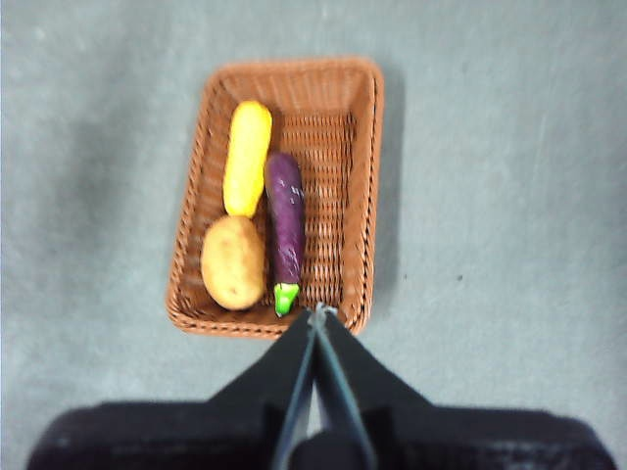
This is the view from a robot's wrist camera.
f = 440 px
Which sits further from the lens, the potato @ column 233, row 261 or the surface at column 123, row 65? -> That's the surface at column 123, row 65.
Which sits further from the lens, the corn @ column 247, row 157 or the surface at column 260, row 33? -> That's the surface at column 260, row 33.
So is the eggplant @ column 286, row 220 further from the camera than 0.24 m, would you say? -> yep
